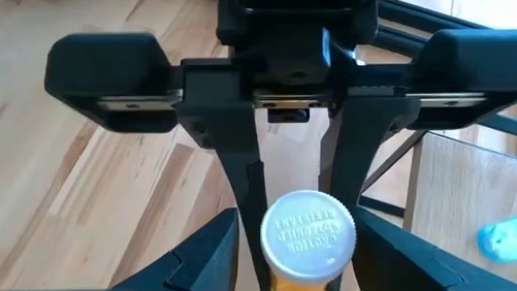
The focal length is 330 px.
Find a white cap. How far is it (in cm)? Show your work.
Position in the image: (307, 228)
Opposite edges: (261, 237), (355, 237)
Span in the image = 355 - 261 = 94 px
True span ≈ 2.5 cm
Distance from the camera = focal length × true span / span in the image = 330 × 2.5 / 94 = 8.8 cm
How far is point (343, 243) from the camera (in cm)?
8.6
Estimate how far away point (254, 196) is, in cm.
13.5
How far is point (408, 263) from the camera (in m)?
0.069
